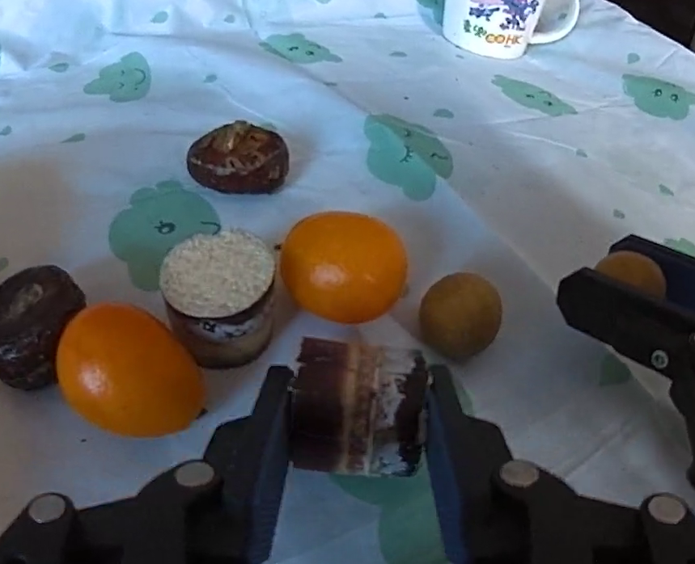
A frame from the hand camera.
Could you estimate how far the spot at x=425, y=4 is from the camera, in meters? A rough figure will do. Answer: 0.40
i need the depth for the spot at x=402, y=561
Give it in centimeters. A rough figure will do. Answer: 11
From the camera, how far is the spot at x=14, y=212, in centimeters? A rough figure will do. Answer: 18
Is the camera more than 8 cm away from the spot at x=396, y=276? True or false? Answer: true
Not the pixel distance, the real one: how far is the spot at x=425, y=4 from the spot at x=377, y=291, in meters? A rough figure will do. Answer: 0.36
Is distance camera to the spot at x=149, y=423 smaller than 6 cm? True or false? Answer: false
